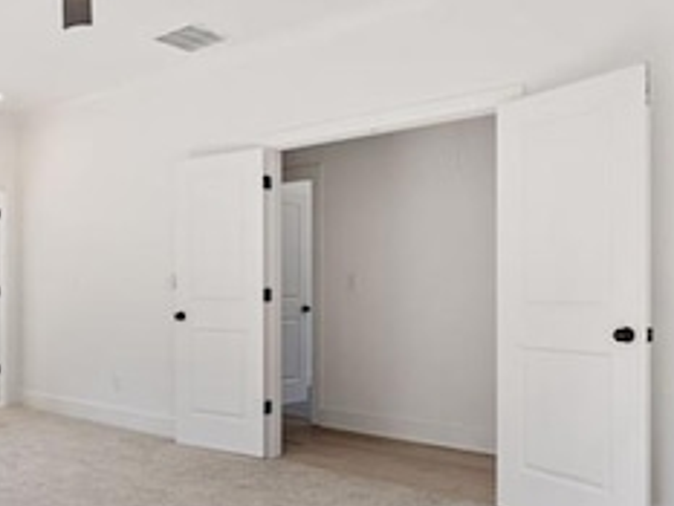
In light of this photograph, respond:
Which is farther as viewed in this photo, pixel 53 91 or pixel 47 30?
pixel 53 91

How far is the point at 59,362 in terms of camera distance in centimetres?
643

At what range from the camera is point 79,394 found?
20.5ft

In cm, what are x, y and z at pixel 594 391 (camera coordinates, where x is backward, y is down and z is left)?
(-366, 65, -112)

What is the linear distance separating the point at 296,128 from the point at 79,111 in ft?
7.68

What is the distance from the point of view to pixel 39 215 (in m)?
6.65

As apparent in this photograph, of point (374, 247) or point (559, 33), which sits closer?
point (559, 33)

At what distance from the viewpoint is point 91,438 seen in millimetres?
5405

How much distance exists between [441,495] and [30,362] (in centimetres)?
422

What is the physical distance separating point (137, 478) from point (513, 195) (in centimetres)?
262

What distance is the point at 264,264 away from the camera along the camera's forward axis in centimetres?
515

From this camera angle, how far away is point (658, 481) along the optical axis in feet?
12.0

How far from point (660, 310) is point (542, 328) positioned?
0.50 metres

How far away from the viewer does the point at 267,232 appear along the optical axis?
5179mm

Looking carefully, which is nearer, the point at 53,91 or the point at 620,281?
the point at 620,281

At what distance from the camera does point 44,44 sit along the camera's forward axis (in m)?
4.94

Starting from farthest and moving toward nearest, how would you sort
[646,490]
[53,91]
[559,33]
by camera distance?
[53,91]
[559,33]
[646,490]

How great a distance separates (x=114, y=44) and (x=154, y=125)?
96cm

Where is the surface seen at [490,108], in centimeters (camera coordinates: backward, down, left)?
(-429, -74, -75)

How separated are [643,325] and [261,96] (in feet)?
9.46

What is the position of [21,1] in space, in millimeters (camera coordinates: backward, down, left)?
(-4194, -1416, 1813)

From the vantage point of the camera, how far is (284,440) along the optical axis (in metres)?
5.67

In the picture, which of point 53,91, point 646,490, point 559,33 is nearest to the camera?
point 646,490
